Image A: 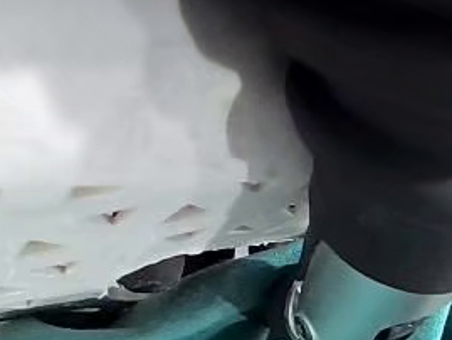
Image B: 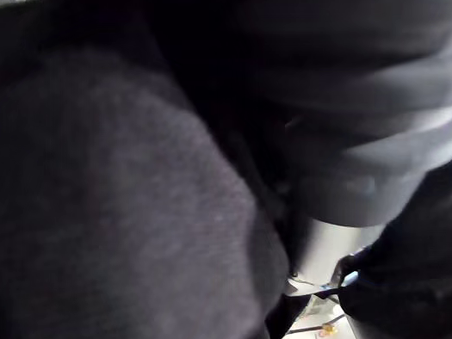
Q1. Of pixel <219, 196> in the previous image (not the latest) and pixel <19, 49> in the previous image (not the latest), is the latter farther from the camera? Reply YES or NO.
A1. NO.

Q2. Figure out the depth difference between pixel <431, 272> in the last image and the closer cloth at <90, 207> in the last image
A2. It's 50 millimetres deeper.

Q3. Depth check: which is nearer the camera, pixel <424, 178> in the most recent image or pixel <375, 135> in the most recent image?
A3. Pixel <375, 135> in the most recent image is closer.

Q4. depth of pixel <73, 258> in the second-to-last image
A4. Approximately 79 millimetres.

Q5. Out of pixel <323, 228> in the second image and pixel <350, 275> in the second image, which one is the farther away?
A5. Pixel <350, 275> in the second image, by depth.

